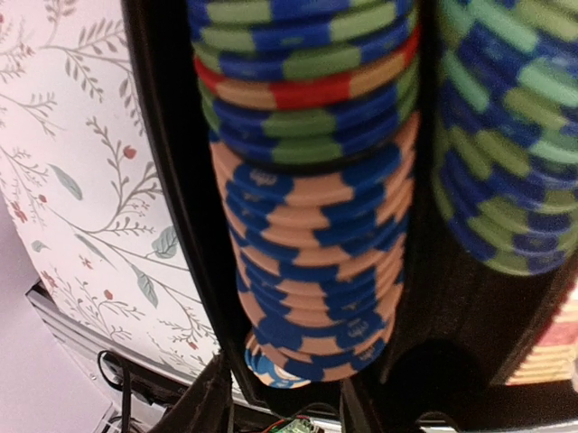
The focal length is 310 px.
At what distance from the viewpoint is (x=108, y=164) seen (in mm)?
108

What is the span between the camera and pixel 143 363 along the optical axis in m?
0.211

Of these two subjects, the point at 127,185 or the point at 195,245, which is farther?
the point at 127,185

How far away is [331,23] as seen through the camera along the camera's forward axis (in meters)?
0.034

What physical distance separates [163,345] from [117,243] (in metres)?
0.084

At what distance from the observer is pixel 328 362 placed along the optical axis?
0.068 meters

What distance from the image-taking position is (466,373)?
0.093 metres

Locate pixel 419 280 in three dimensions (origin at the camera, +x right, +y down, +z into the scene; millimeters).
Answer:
(42, 22, 89)

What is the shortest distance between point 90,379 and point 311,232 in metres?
0.476

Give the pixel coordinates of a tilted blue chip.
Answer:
(272, 368)

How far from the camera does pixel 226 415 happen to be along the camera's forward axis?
0.267ft

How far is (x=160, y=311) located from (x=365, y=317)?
5.09 inches

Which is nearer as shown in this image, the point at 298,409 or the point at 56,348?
the point at 298,409

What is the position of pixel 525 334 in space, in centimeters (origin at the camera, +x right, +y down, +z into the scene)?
(7.4, 3.8, 7.0)

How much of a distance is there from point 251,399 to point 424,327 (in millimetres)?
73

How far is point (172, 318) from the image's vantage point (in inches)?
6.07

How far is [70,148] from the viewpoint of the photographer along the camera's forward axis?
110 mm

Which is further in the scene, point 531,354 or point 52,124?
point 52,124
